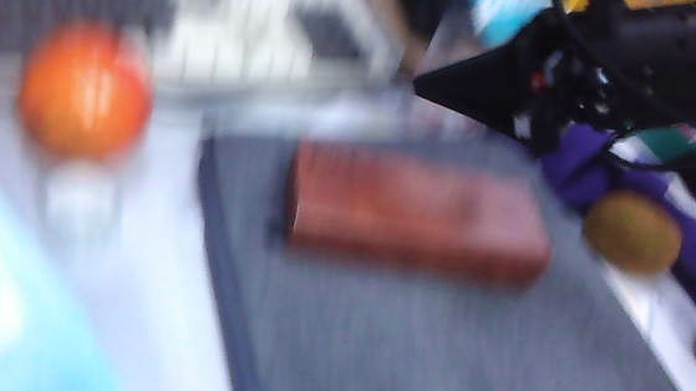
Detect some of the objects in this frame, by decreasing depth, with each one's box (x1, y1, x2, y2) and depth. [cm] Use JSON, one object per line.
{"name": "brown round object", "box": [584, 191, 682, 275], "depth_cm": 44.1}
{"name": "reddish-brown rectangular box", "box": [288, 142, 550, 288], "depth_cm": 32.4}
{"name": "orange ball", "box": [17, 22, 152, 159], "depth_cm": 30.6}

